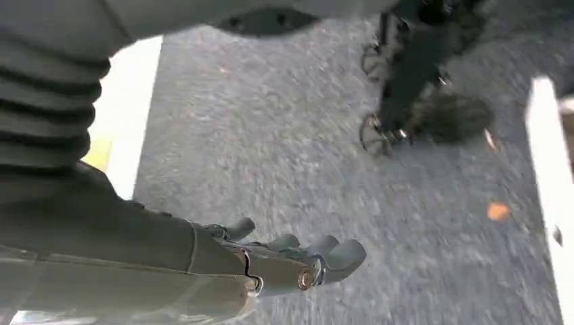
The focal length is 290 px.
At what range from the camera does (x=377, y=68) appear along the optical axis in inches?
29.26

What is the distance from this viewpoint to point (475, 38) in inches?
24.28

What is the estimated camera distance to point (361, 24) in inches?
31.93

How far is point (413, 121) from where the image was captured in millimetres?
638
